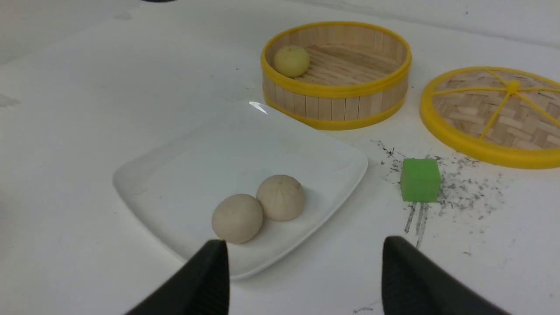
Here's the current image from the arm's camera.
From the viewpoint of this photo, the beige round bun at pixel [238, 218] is 15.1 in away.
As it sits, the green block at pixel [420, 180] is 1.3 in tall.
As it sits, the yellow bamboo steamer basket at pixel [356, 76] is 2.6 in tall.
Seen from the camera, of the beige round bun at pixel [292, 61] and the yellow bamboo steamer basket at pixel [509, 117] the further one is the beige round bun.
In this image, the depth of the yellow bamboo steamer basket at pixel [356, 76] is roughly 23.9 in.
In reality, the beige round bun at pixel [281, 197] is 1.9 in wide.
